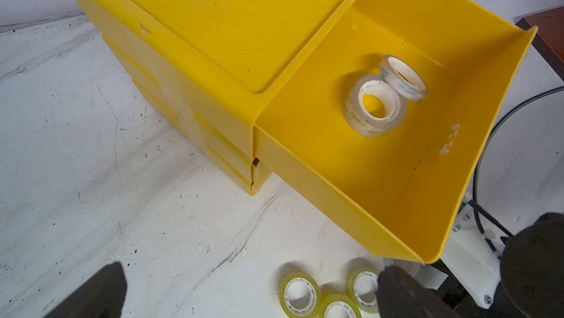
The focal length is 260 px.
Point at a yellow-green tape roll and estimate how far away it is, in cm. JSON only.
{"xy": [298, 288], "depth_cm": 31.2}
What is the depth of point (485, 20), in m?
0.203
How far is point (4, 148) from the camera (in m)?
0.380
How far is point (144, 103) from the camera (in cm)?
40.6
